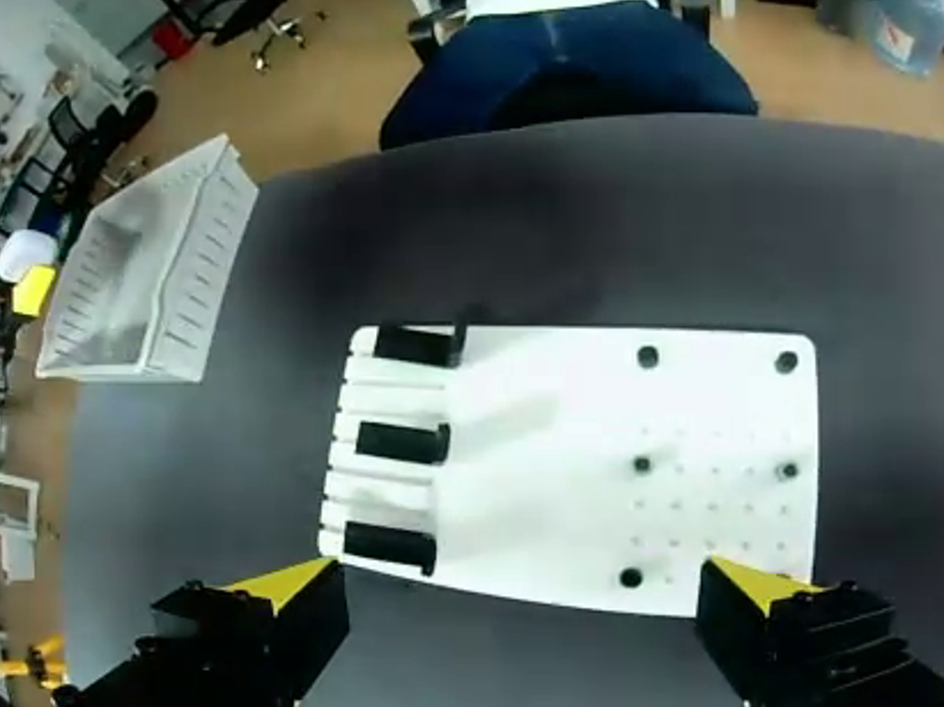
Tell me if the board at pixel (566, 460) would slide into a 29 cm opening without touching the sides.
Yep.
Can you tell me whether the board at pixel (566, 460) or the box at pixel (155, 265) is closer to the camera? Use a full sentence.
In the depth comparison of the board at pixel (566, 460) and the box at pixel (155, 265), the closer one is the board.
